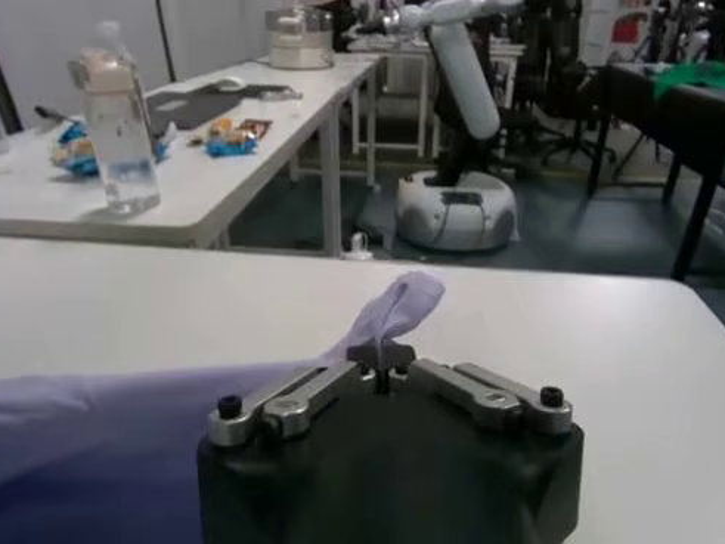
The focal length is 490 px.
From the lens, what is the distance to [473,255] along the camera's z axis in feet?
7.48

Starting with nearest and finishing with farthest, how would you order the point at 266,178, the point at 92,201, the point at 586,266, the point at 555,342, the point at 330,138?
the point at 555,342, the point at 92,201, the point at 266,178, the point at 330,138, the point at 586,266

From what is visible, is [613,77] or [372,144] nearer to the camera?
[613,77]

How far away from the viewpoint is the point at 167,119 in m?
1.15

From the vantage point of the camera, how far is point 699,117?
1.78 meters

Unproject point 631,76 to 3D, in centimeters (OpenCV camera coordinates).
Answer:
(129.2, -93.9, 227.3)

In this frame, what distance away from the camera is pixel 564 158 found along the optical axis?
11.901 feet

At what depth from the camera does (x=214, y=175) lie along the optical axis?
841 millimetres

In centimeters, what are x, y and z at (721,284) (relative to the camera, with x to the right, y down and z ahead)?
(158.0, 5.5, 204.6)

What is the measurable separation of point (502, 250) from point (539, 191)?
3.046 ft

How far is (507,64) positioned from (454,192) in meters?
1.69

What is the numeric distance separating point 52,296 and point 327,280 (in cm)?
27.6

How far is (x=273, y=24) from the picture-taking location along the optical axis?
2.03m

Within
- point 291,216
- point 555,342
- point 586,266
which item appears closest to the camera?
point 555,342

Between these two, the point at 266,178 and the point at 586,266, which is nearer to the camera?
the point at 266,178

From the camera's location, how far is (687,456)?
1.035 feet

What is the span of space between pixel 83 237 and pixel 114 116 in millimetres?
164

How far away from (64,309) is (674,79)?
2406 millimetres

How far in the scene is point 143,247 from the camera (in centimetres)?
60.3

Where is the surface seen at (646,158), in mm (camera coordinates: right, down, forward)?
(2133, -849, 3548)

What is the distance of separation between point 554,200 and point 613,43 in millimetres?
2495

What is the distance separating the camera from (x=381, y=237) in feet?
7.67

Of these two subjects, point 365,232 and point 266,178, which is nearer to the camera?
point 266,178
